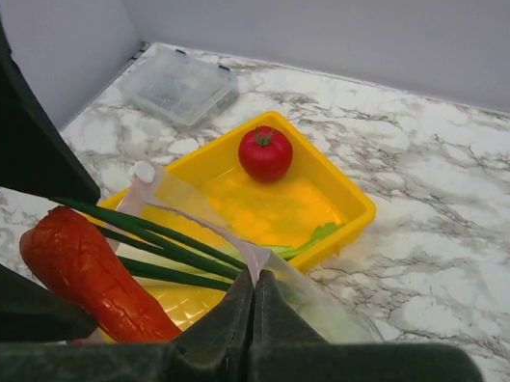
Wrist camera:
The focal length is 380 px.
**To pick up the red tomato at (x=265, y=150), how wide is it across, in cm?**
7.7 centimeters

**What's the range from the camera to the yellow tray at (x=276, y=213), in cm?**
55.2 centimeters

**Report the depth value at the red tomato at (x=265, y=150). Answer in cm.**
53.4 centimeters

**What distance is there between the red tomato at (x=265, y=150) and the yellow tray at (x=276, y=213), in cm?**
9.1 centimeters

